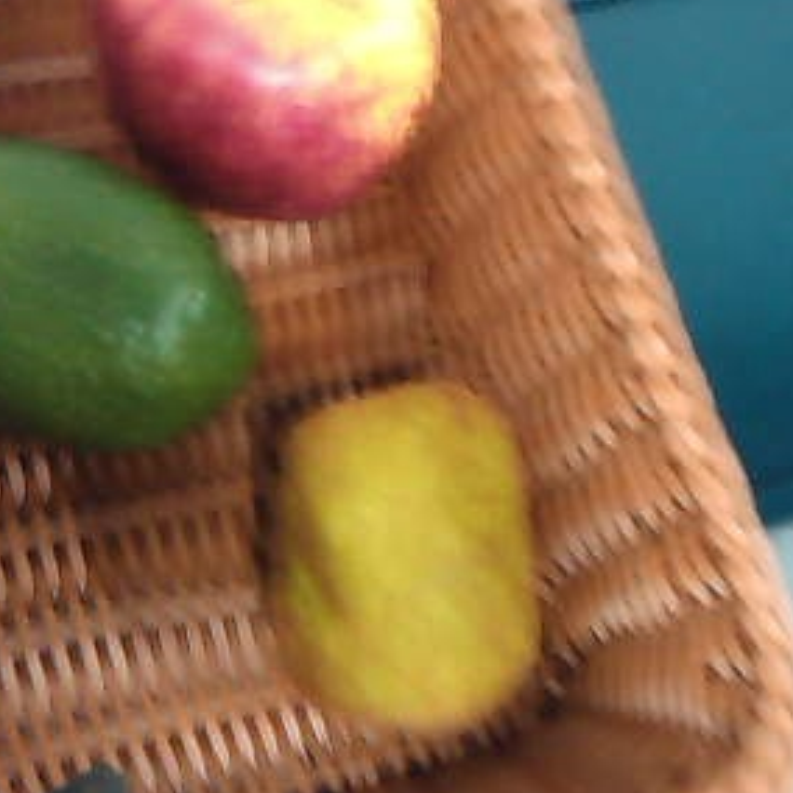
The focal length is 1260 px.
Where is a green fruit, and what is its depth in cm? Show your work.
Pixel: (26, 286)
Edge pixels: (5, 432), (54, 148)
Apparent span = sqrt((54 - 5)**2 + (432 - 148)**2) = 288 px
Actual span ~ 5.5 cm
Depth = focal length * actual span / apparent span = 1260 * 5.5 / 288 = 24.1 cm
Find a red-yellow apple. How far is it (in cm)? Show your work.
Pixel: (266, 1)
Edge pixels: (99, 29), (436, 29)
Apparent span = 436 - 99 = 337 px
Actual span ~ 6.6 cm
Depth = focal length * actual span / apparent span = 1260 * 6.6 / 337 = 24.7 cm
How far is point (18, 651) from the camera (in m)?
0.26
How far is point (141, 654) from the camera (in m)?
0.27
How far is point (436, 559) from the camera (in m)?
0.25
